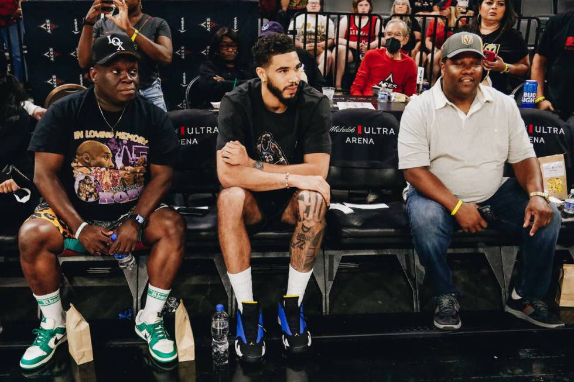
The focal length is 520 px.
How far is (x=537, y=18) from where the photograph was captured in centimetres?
579

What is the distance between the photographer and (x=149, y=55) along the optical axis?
4.00m

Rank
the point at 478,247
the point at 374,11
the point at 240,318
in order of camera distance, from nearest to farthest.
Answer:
the point at 240,318 → the point at 478,247 → the point at 374,11

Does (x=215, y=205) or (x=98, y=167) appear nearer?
(x=98, y=167)

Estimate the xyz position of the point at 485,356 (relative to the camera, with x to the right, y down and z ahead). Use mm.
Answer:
(972, 813, 2555)

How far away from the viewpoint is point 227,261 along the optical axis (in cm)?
262

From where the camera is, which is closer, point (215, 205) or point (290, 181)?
point (290, 181)

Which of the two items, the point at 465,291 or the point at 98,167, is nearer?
the point at 98,167

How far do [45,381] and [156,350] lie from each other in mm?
493

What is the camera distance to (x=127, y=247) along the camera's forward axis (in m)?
2.58

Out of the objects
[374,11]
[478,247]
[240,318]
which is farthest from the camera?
[374,11]

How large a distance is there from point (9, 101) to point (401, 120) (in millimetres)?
2251

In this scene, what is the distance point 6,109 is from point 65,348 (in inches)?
55.2

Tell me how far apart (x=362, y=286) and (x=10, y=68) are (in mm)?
5095

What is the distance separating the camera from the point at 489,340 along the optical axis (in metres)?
2.69

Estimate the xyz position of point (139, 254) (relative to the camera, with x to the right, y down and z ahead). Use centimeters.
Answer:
(-81, 35, 285)

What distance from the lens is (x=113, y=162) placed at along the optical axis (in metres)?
2.70

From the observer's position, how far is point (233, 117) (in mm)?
2756

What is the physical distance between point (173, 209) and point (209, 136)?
710 mm

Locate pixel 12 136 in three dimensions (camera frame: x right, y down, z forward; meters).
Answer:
(-1.57, -0.32, 2.98)

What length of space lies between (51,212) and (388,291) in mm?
1992

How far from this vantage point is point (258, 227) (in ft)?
9.18

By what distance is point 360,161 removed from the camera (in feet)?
11.2
